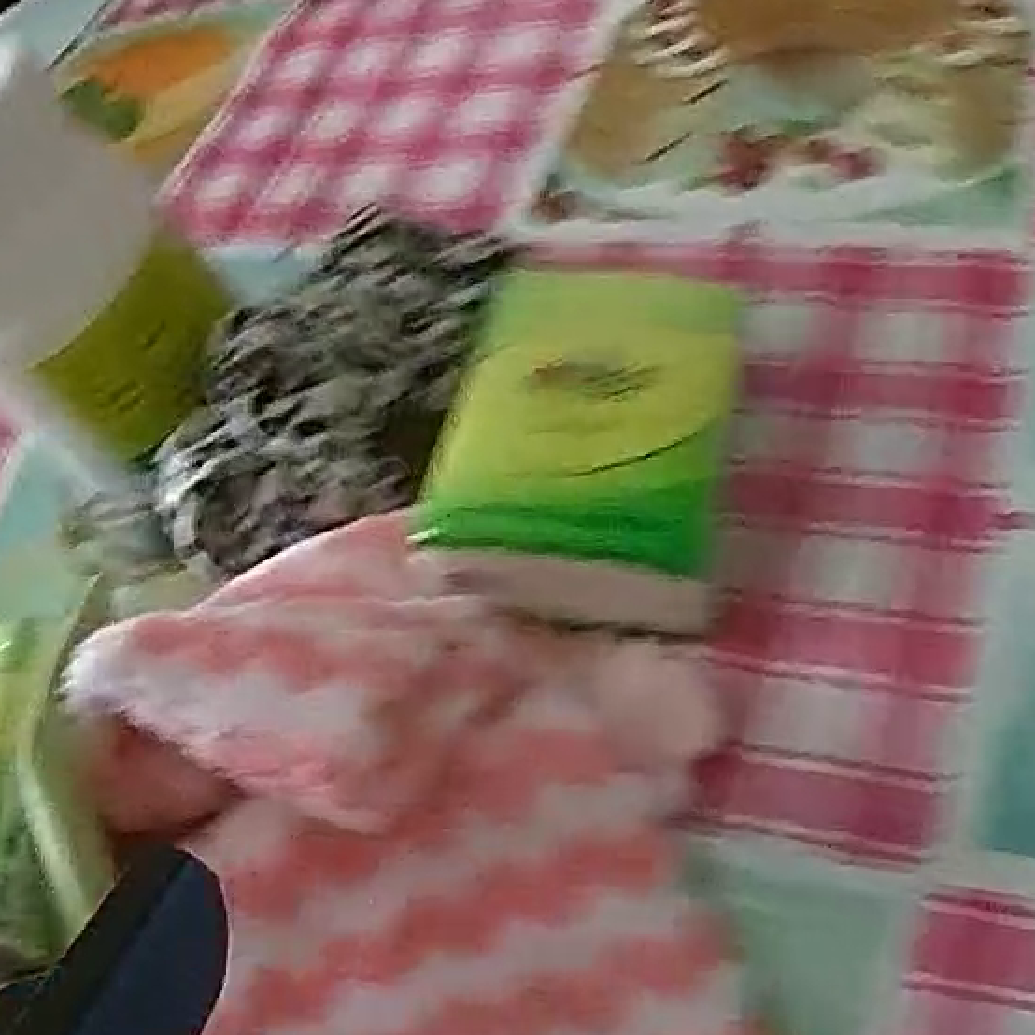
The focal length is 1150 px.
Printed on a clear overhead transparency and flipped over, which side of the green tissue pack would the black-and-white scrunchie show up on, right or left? Right.
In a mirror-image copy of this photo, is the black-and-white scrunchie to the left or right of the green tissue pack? Right.
